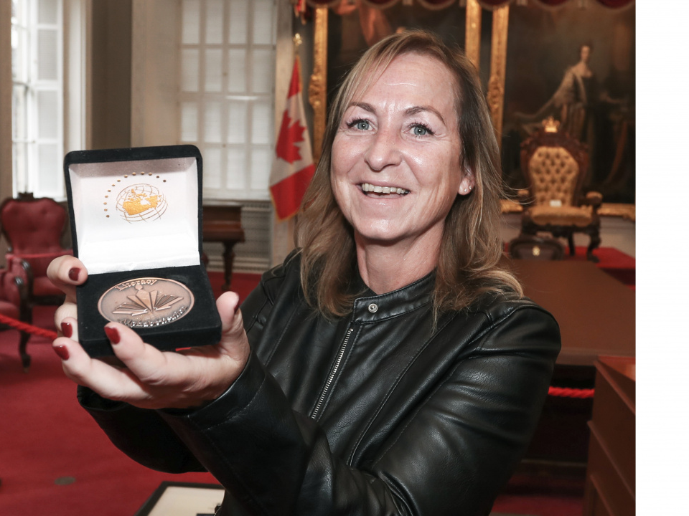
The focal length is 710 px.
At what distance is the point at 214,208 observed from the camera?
28.8 feet

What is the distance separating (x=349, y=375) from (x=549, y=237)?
29.4ft

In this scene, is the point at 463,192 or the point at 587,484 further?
the point at 587,484

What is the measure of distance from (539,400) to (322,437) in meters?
0.42

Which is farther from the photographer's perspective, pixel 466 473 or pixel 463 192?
pixel 463 192

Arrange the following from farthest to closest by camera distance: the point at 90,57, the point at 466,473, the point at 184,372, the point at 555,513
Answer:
1. the point at 90,57
2. the point at 555,513
3. the point at 466,473
4. the point at 184,372

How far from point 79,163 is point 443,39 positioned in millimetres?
832

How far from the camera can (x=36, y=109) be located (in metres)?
8.54

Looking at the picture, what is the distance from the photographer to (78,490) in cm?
339

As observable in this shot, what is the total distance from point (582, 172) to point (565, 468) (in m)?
7.06

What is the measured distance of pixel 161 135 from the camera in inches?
392

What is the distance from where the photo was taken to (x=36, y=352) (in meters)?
5.79

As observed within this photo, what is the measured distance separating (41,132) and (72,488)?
20.7 ft

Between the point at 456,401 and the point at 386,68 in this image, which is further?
the point at 386,68

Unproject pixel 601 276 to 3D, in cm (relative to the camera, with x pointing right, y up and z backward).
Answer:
(171, -13, -484)

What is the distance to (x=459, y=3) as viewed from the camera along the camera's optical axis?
1018 cm

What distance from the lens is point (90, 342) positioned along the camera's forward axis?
0.80 m

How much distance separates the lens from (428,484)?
1011mm

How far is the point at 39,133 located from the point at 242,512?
8.41 metres

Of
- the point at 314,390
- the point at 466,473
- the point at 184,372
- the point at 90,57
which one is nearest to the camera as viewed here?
the point at 184,372

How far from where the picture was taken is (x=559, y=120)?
33.7 feet

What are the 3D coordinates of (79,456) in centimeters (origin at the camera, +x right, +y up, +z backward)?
(-144, -108, -378)

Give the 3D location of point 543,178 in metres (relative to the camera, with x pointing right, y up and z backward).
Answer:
(2.69, 1.08, -9.81)
